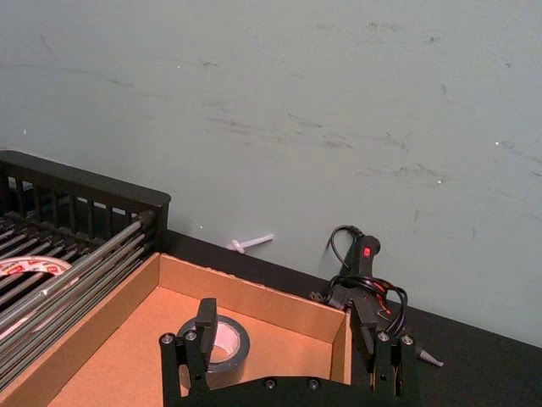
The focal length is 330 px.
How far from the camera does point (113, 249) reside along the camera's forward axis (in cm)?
27.5

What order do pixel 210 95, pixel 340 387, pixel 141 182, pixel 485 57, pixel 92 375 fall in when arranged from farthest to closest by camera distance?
pixel 141 182 > pixel 210 95 > pixel 485 57 > pixel 92 375 > pixel 340 387

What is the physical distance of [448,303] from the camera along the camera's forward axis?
1.309 feet

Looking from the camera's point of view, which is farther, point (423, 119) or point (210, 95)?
point (210, 95)

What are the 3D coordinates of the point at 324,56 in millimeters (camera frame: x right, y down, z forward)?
(52, -154, 337)

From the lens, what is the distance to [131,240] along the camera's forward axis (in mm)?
310

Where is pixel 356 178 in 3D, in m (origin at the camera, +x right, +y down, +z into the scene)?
(0.094, -0.034, 0.373)

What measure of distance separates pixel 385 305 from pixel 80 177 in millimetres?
345

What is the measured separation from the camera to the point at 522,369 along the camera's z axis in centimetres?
33.9

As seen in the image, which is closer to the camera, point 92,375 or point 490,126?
point 92,375

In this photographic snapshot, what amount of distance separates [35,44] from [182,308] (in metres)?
0.388

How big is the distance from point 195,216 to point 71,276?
0.735 feet

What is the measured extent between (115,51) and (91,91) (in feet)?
0.218

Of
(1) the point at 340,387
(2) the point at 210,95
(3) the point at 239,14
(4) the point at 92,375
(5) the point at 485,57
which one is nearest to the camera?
(1) the point at 340,387

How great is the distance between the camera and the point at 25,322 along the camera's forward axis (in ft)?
0.675

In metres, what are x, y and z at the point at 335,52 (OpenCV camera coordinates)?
(0.063, -0.156, 0.333)

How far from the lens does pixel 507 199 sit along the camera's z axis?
13.38 inches

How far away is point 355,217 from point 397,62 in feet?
0.555

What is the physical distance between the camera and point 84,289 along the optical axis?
10.13 inches

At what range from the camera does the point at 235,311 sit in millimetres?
339

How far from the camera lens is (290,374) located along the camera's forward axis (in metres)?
0.284

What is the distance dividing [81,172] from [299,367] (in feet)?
0.992

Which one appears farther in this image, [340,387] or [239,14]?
[239,14]
